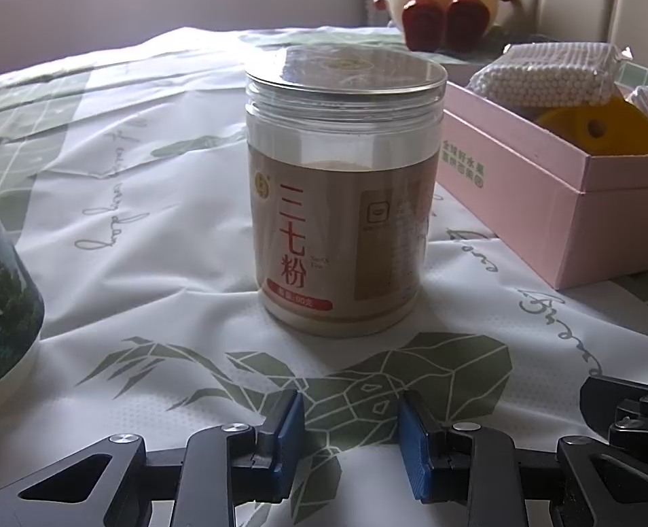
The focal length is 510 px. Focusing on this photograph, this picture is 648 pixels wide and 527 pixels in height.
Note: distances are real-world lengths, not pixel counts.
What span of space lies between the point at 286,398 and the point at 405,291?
0.072 m

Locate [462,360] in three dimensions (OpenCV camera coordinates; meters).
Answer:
(0.050, 0.035, 0.177)

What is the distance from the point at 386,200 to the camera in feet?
0.523

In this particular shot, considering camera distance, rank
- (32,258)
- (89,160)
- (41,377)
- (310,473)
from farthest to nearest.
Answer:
(89,160) → (32,258) → (41,377) → (310,473)

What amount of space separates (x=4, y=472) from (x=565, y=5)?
100.6 cm

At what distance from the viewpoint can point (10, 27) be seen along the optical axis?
5.247 ft

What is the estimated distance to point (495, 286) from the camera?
0.213 m

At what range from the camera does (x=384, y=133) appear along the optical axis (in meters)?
0.148

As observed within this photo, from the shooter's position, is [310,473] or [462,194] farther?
[462,194]

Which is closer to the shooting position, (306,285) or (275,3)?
(306,285)

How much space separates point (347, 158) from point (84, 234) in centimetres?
18.0

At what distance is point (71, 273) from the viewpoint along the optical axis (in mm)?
227

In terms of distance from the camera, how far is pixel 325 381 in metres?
0.170

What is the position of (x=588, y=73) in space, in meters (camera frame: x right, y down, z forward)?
(0.139, -0.102, 0.228)

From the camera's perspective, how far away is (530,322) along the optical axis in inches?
7.51

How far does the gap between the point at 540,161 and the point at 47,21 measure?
2.108 m

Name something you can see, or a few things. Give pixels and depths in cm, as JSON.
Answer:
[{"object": "yellow disc", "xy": [606, 124], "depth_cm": 26.0}, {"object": "cream egg-shaped plush toy", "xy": [443, 0], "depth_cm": 83.2}, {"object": "pink box", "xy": [617, 201], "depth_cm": 19.4}, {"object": "beige label", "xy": [343, 190], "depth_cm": 15.5}]

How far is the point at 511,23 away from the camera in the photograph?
916mm
